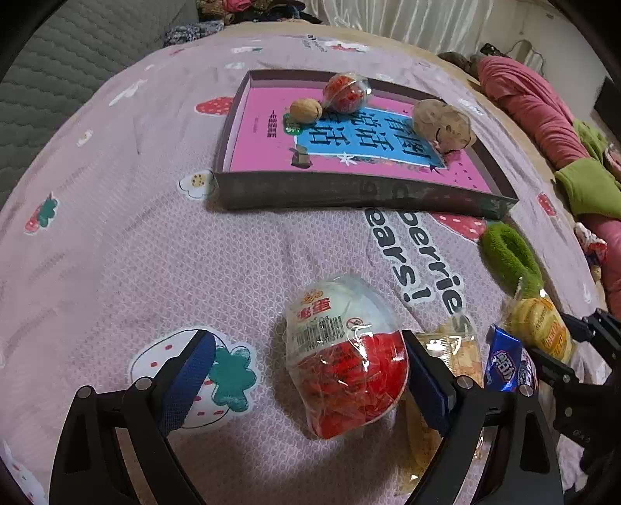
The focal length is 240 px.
How much distance separates the camera from the beige drawstring pouch near <443, 124>? Report lengths in millimetres.
Answer:
202
How far from the camera would you say the shallow dark box near <349, 192> is? Report lengths in millimetres.
Answer:
171
How far are the shallow dark box near <349, 192> and the pink bedspread near <117, 233> from each other? Report lengths in millimetres.
Answer:
183
Farther one, pixel <162, 161> or the pink bedspread near <117, 233>?
Answer:
pixel <162, 161>
Depth to the walnut near <306, 111>, please. Report lengths in millimetres.
Answer:
207
From the beige drawstring pouch near <443, 124>, how far is the walnut near <306, 111>? Report lengths in millimetres.
Answer:
153
